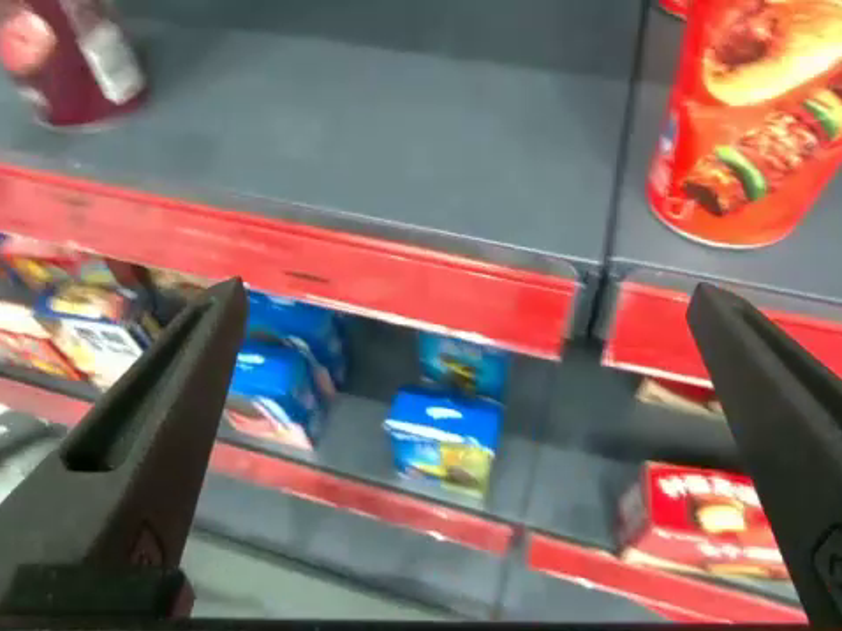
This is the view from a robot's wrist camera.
Q: Does the dark blue cracker box at pixel (443,425) fit in 0.077 m of space side to side?
A: no
Q: Give me the depth of the red can at pixel (795,64). A rough figure will do. Answer in a sentence.
A: The red can at pixel (795,64) appears at a camera distance of 0.19 m.
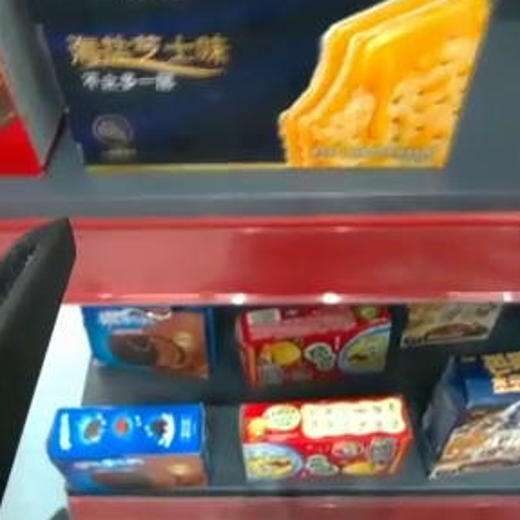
Q: Give me the depth of the dark blue cracker box at pixel (131,446). A rough figure will do. Answer in a sentence.
A: The dark blue cracker box at pixel (131,446) appears at a camera distance of 0.52 m.
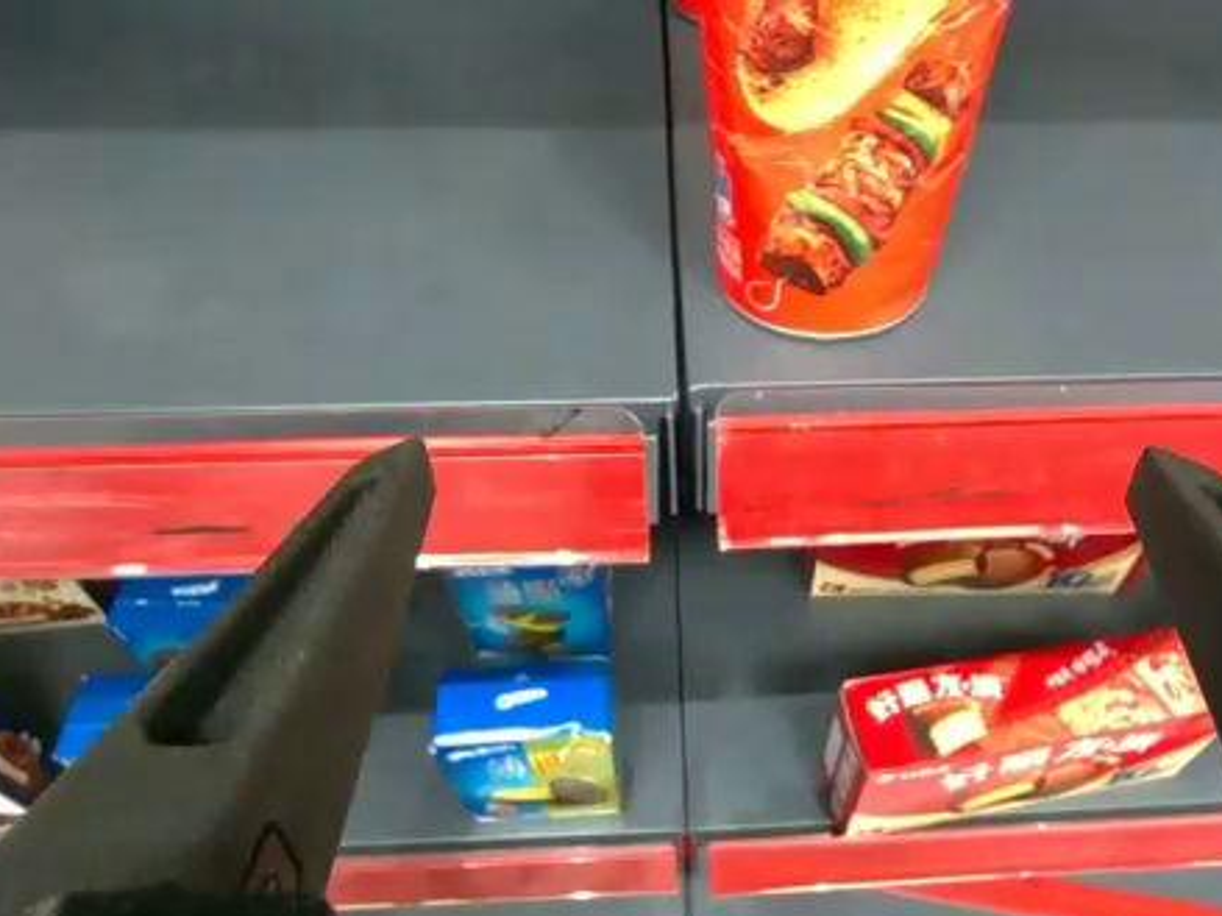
Q: Give me the depth of the can at pixel (847,79). A rough figure will do. Answer in a sentence.
A: The can at pixel (847,79) appears at a camera distance of 0.21 m.
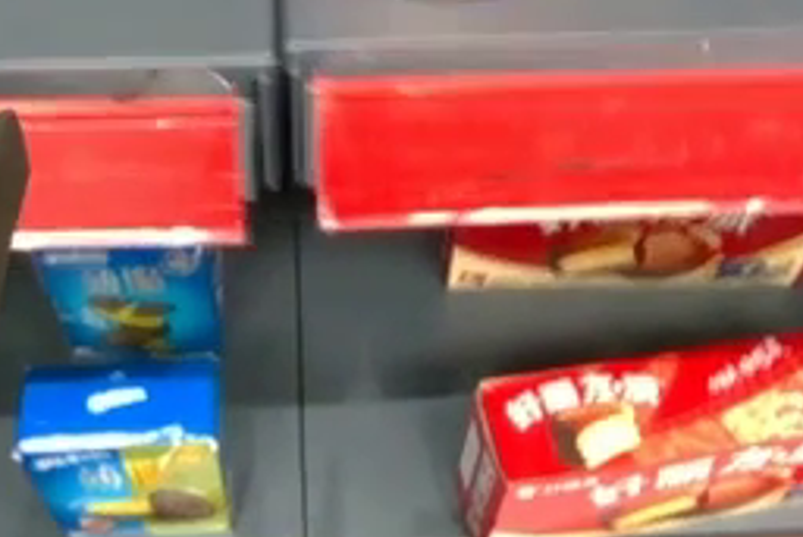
Q: Give me the depth of the dark blue cracker box at pixel (117,422). A rough figure will do. Answer in a sentence.
A: The dark blue cracker box at pixel (117,422) appears at a camera distance of 0.49 m.
